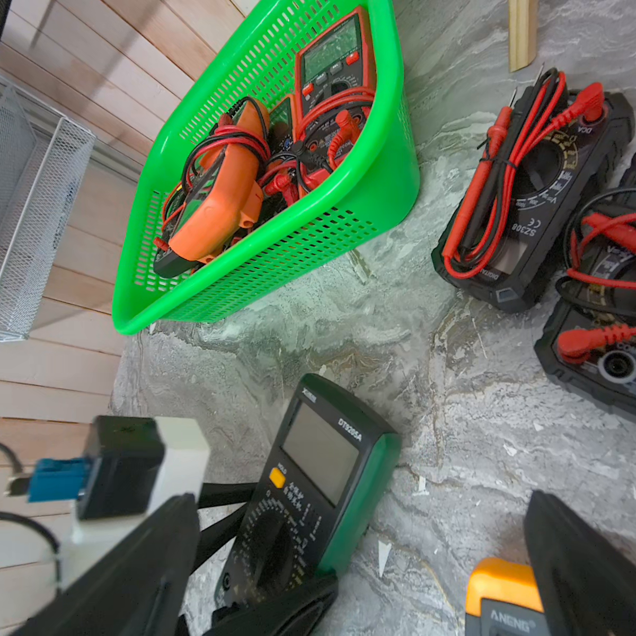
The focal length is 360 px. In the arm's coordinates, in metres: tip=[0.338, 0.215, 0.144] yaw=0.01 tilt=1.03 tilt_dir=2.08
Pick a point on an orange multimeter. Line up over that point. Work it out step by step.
Orange multimeter: pixel (503, 597)
Going straight down, the gripper lands at: (522, 495)
Offset right in the image: about -0.005 m
Offset up in the image: about -0.038 m
Image right, in the arm's axes = (cos(yaw), sin(yaw)) = (cos(0.01), sin(0.01)) = (1.000, 0.010)
Image up, in the arm's axes = (-sin(yaw), cos(yaw)) = (-0.010, 1.000)
Move = offset right * image right + offset up * image up = -0.005 * (1.000, 0.010) + (-0.038) * (-0.010, 1.000) = (-0.005, -0.038) m
Target = tip + move = (0.338, 0.215) + (-0.005, -0.038) = (0.333, 0.177) m
Length of the move = sqrt((-0.005)^2 + (-0.038)^2) = 0.038 m
Lined up already (within 0.02 m)? 0.038 >= 0.02, so no
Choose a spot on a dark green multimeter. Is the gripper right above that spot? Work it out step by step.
Dark green multimeter: pixel (333, 456)
Going straight down, the gripper lands at: (522, 495)
Offset right in the image: about -0.091 m
Offset up in the image: about 0.018 m
Image right, in the arm's axes = (cos(yaw), sin(yaw)) = (cos(0.01), sin(0.01)) = (1.000, 0.010)
Image up, in the arm's axes = (-sin(yaw), cos(yaw)) = (-0.010, 1.000)
Move = offset right * image right + offset up * image up = -0.091 * (1.000, 0.010) + 0.018 * (-0.010, 1.000) = (-0.091, 0.017) m
Target = tip + move = (0.338, 0.215) + (-0.091, 0.017) = (0.247, 0.232) m
Length of the move = sqrt((-0.091)^2 + 0.017^2) = 0.093 m
Lined up (within 0.02 m)? 0.093 >= 0.02, so no
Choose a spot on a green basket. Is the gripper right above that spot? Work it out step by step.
Green basket: pixel (365, 197)
Going straight down, the gripper lands at: (522, 495)
Offset right in the image: about -0.058 m
Offset up in the image: about 0.174 m
Image right, in the arm's axes = (cos(yaw), sin(yaw)) = (cos(0.01), sin(0.01)) = (1.000, 0.010)
Image up, in the arm's axes = (-sin(yaw), cos(yaw)) = (-0.010, 1.000)
Move = offset right * image right + offset up * image up = -0.058 * (1.000, 0.010) + 0.174 * (-0.010, 1.000) = (-0.060, 0.173) m
Target = tip + move = (0.338, 0.215) + (-0.060, 0.173) = (0.278, 0.388) m
Length of the move = sqrt((-0.060)^2 + 0.173^2) = 0.183 m
Lined up (within 0.02 m)? 0.183 >= 0.02, so no
